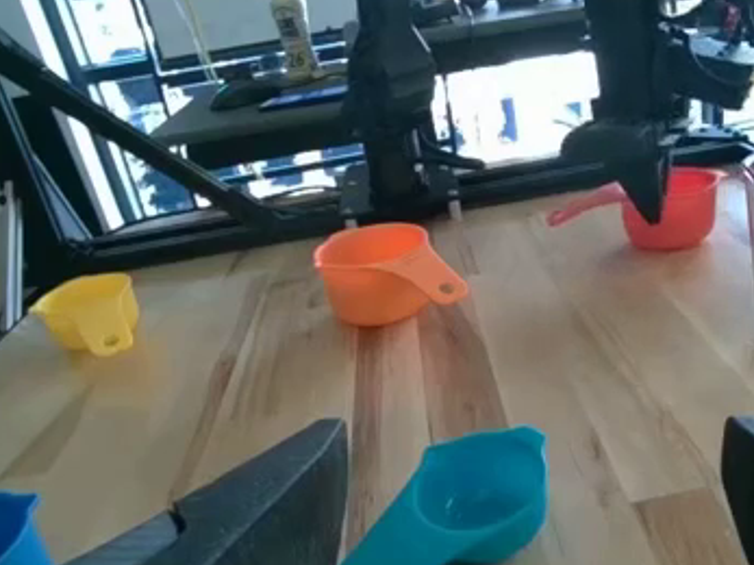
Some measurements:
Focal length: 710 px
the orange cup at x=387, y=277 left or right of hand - left
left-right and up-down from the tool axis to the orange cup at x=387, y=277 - 7 cm left, then 9 cm down
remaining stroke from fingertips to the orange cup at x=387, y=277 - 38 cm
